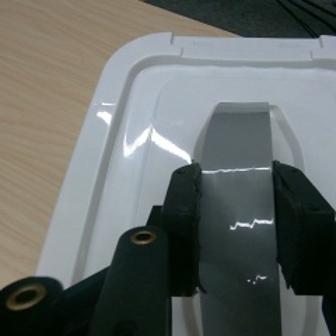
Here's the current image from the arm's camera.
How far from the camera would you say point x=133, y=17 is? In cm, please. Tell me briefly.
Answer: The distance from the camera to point x=133, y=17 is 42.1 centimetres.
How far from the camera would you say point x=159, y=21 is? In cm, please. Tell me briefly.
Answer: The distance from the camera to point x=159, y=21 is 41.1 centimetres.
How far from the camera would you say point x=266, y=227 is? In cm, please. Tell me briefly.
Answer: The distance from the camera to point x=266, y=227 is 8.8 centimetres.
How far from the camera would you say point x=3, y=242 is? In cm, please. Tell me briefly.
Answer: The distance from the camera to point x=3, y=242 is 28.3 centimetres.
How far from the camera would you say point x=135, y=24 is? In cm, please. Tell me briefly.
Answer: The distance from the camera to point x=135, y=24 is 41.3 centimetres.
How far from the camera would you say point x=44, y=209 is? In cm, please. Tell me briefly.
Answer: The distance from the camera to point x=44, y=209 is 29.4 centimetres.
